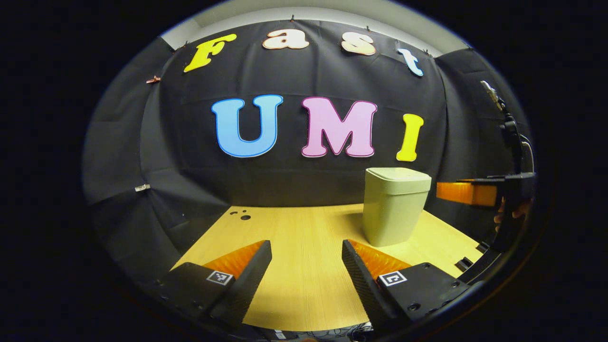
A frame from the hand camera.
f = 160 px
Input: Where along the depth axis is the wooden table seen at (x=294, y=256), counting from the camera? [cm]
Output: It's roughly 43.7 cm from the lens.
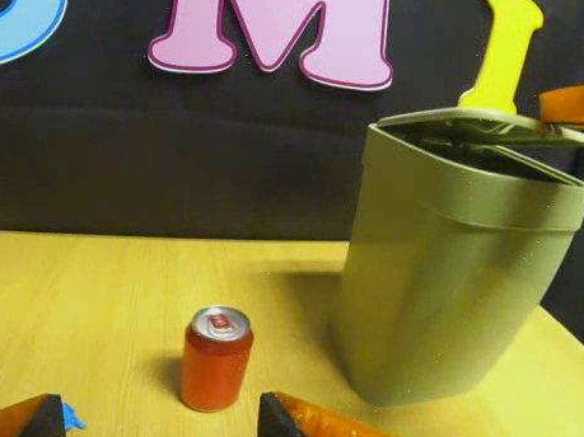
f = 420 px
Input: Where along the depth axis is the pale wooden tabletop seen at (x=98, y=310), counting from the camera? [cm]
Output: It's roughly 46.5 cm from the lens.
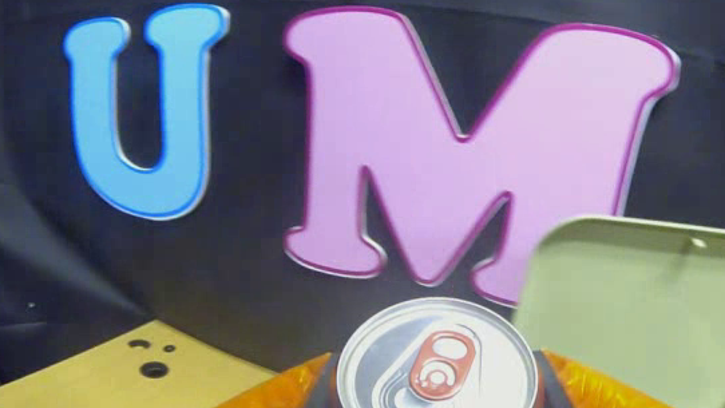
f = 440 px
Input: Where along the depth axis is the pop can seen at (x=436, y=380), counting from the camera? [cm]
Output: It's roughly 10.0 cm from the lens.
